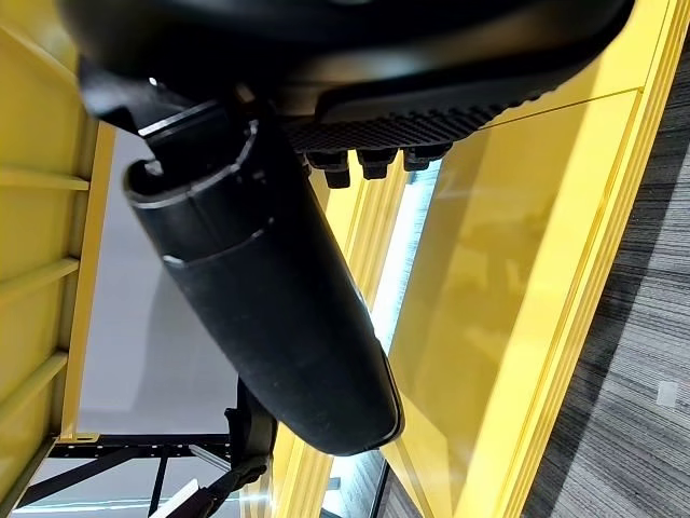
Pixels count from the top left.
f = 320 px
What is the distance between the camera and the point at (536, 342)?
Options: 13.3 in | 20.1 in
20.1 in
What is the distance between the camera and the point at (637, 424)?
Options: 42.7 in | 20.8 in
20.8 in
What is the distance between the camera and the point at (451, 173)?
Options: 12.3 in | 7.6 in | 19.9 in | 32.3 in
32.3 in
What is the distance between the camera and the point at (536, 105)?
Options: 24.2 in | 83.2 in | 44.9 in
24.2 in
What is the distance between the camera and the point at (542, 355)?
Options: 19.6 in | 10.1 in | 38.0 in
19.6 in
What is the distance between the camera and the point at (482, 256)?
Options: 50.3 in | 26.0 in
26.0 in
